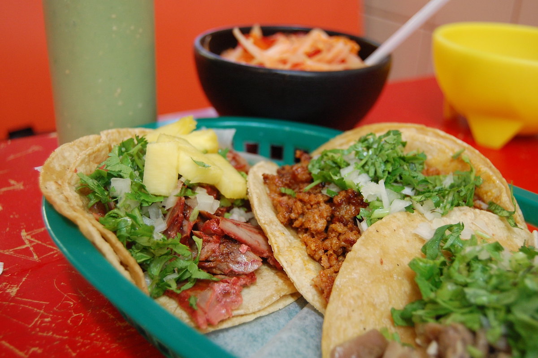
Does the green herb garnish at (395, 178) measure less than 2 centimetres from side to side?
No.

